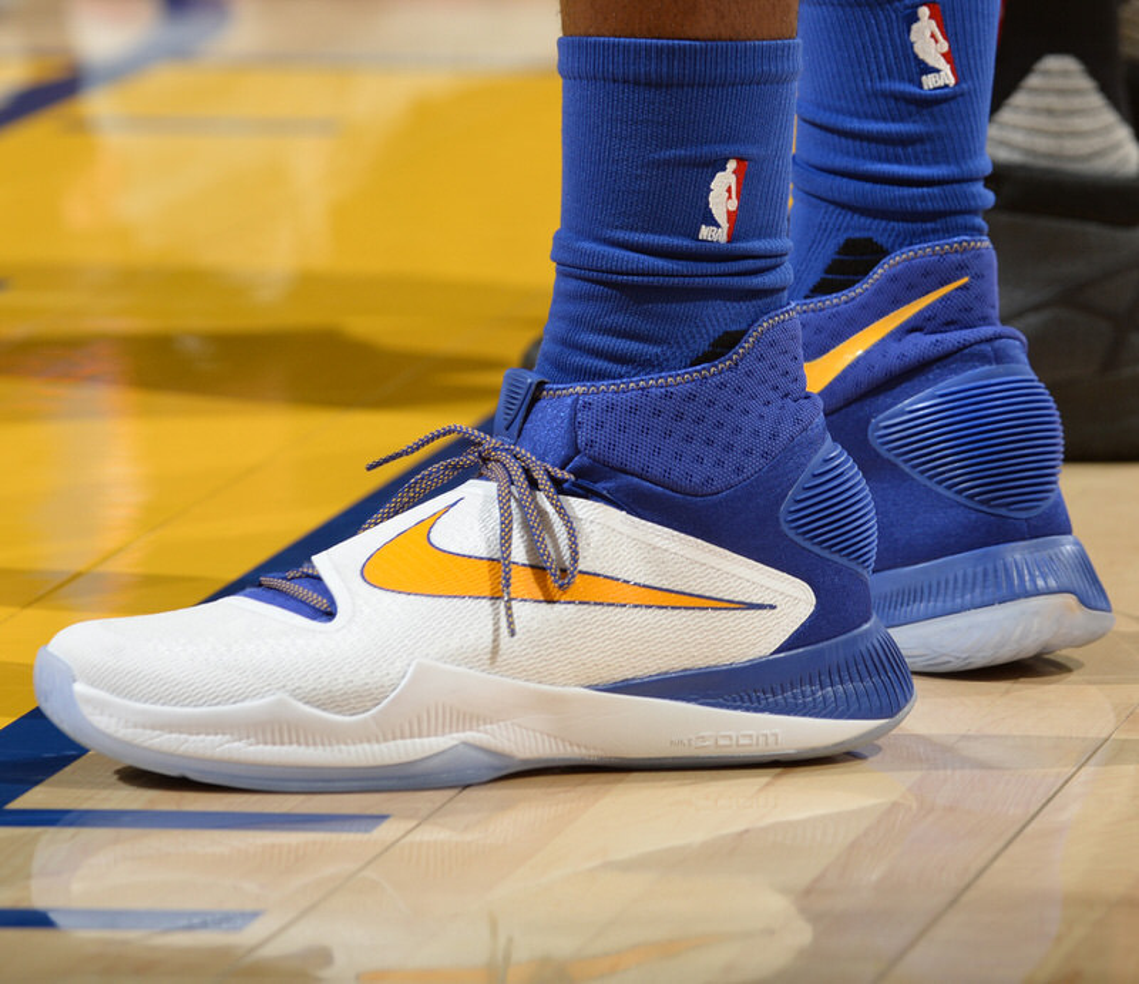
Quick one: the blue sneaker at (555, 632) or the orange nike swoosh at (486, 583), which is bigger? the blue sneaker
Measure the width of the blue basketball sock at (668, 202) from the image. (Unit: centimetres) 8.4 cm
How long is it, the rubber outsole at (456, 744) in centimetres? 31.1 cm
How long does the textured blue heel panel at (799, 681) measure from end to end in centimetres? 11.6 cm
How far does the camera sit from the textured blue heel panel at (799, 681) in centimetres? 100.0 cm
